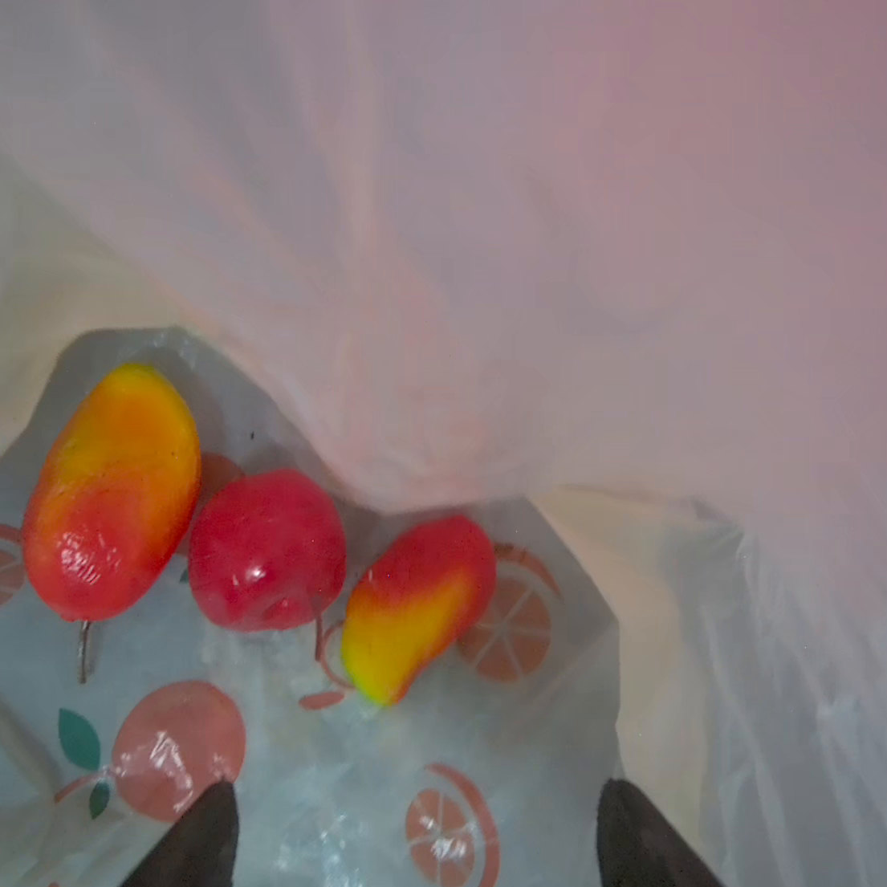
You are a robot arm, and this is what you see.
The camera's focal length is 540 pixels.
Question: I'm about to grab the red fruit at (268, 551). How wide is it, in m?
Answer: About 0.060 metres, judging by the image.

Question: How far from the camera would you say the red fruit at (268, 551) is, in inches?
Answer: Roughly 7.9 inches from the viewpoint.

